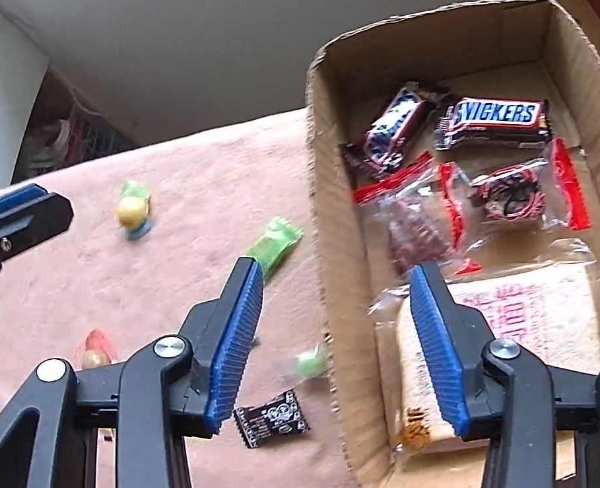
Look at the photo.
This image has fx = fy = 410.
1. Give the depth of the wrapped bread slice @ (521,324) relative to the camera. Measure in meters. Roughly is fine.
0.17 m from the camera.
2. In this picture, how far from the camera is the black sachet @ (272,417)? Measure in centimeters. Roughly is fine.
Depth: 24 cm.
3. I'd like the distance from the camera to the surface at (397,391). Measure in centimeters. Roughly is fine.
I'd say 20 cm.
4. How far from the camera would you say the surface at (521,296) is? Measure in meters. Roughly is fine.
0.17 m, roughly.
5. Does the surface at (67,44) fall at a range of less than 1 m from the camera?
Yes
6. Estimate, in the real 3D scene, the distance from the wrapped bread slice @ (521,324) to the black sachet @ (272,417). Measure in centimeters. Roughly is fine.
Looks like 16 cm.
